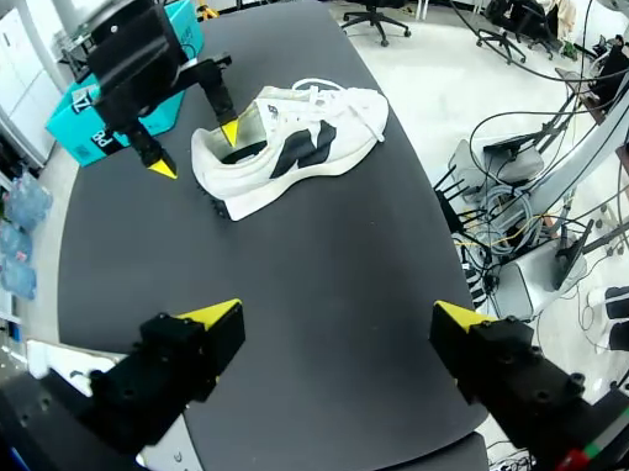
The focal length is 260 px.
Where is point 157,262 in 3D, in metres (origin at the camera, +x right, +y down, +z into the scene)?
(-0.226, 0.042, 0.323)

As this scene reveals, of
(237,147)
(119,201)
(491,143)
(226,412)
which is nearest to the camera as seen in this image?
(226,412)

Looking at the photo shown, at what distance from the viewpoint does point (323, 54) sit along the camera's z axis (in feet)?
1.56

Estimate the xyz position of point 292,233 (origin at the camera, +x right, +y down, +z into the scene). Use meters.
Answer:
(-0.027, -0.002, 0.326)

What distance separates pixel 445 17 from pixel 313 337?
3651 millimetres

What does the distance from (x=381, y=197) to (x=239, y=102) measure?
0.31 meters

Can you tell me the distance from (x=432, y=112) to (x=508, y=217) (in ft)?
2.98

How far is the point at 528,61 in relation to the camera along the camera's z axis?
1.70 meters

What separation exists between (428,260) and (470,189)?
83.1cm

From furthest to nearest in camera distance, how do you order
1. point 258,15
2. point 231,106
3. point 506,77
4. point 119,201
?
point 506,77, point 258,15, point 119,201, point 231,106

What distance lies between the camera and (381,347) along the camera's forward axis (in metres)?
0.27

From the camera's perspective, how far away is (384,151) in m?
0.36

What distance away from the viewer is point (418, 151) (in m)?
1.30

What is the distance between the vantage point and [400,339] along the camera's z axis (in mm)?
273

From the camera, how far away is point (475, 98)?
145.8 centimetres

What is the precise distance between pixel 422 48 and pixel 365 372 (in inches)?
96.92

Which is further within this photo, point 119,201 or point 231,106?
point 119,201

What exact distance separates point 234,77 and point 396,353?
57.2cm

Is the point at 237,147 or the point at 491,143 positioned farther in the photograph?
the point at 491,143

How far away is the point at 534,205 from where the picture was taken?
0.71m

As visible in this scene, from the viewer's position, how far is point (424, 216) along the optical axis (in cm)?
32.4

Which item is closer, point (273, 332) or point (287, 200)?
point (273, 332)

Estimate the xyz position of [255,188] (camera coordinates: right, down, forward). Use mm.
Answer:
(-72, -57, 311)
